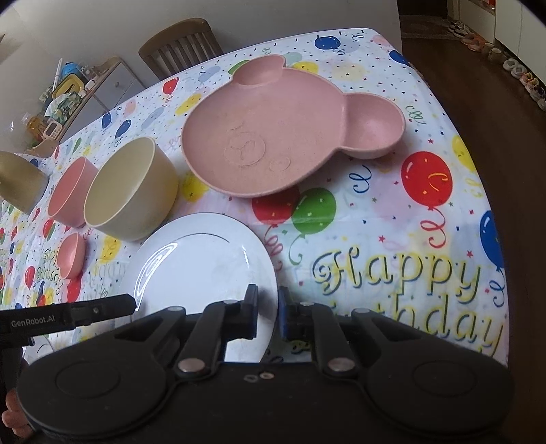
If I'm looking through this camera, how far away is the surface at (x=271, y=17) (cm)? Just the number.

77.0

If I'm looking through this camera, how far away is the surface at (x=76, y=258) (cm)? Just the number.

26.6

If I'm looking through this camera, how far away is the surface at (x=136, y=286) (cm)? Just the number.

20.0

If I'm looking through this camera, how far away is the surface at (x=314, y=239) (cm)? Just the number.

18.3

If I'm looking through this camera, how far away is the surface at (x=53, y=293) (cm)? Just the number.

29.0

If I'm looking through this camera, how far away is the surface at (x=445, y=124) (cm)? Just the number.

18.1

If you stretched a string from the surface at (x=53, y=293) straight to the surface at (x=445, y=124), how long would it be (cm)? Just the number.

56.0

